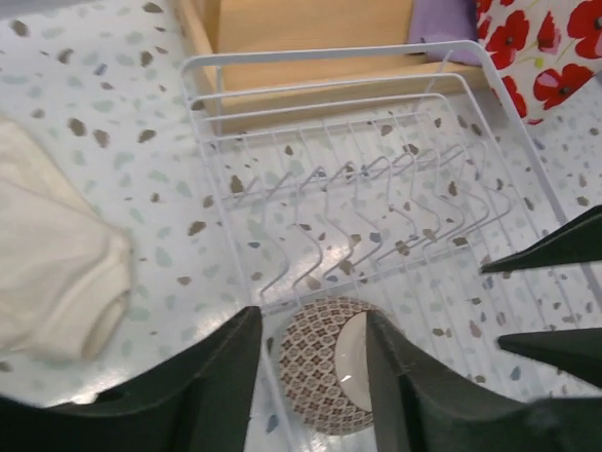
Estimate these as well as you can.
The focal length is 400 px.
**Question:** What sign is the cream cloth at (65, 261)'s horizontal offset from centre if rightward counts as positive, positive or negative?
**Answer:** Negative

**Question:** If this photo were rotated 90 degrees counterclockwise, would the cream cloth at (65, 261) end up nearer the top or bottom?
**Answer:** Bottom

